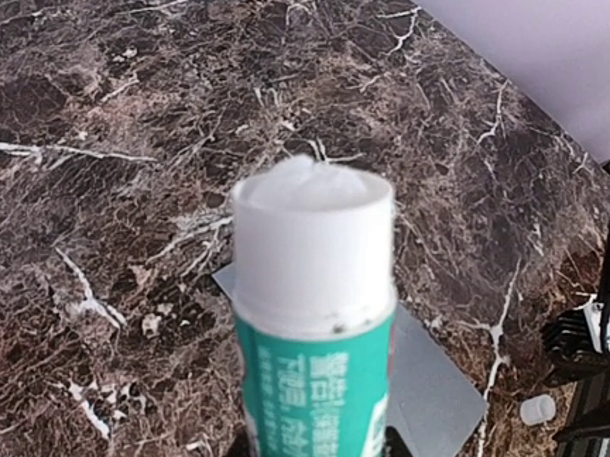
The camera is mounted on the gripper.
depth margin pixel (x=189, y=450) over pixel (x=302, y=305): 212 mm
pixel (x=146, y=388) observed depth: 279 mm
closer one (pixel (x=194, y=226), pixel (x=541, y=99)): pixel (x=194, y=226)
